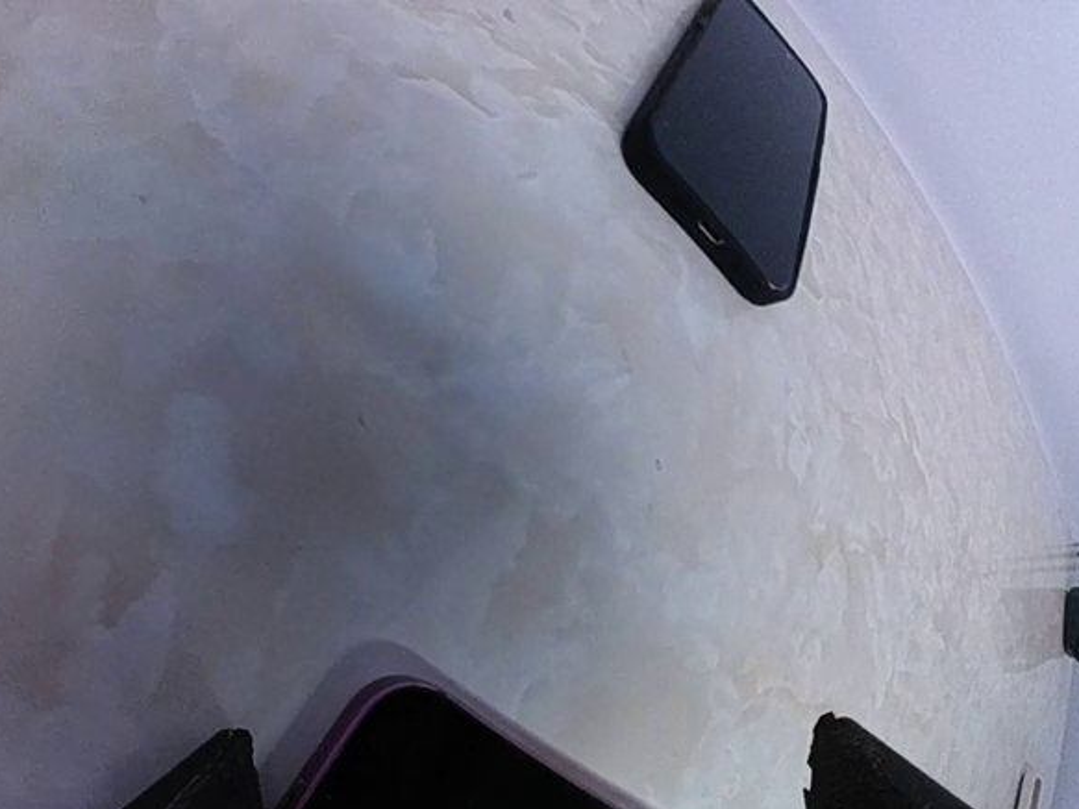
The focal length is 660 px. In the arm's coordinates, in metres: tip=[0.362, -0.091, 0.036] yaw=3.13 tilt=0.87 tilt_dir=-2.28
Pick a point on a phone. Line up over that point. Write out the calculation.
Phone: pixel (722, 139)
Going straight down, the gripper lands at: (445, 732)
Offset right in the picture ≈ 0.093 m
Offset up in the picture ≈ 0.162 m
Picture right, in the arm's axes = (cos(yaw), sin(yaw)) = (cos(3.13), sin(3.13)) = (-1.000, 0.012)
Picture up, in the arm's axes = (-sin(yaw), cos(yaw)) = (-0.012, -1.000)
Move = offset right · picture right + offset up · picture up = 0.093 · (-1.000, 0.012) + 0.162 · (-0.012, -1.000) = (-0.095, -0.161) m
Goal = tip + move = (0.362, -0.091) + (-0.095, -0.161) = (0.267, -0.252) m
Distance to move = √((-0.095)² + (-0.161)²) = 0.187 m
Lined up before moving (within 0.02 m)? 0.187 ≥ 0.02, so no
